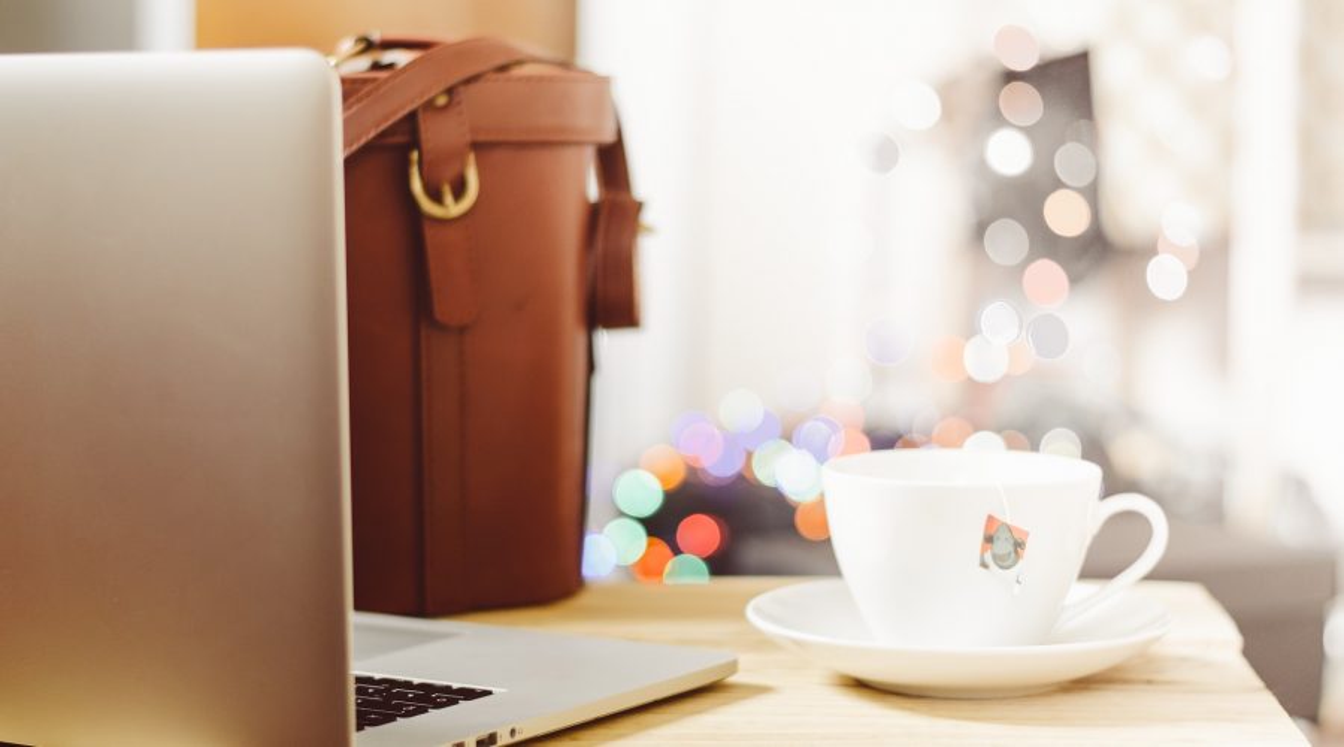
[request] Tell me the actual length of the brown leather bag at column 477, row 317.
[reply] Probably 24.2 cm.
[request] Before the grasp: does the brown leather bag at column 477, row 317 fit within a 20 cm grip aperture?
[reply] Yes.
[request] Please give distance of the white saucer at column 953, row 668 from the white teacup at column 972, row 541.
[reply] The distance is about 4.7 cm.
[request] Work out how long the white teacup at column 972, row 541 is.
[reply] Maybe 11.8 cm.
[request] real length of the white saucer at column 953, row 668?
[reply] I'd put the white saucer at column 953, row 668 at 14.2 cm.
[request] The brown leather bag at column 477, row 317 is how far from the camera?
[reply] Maybe 102.8 cm.
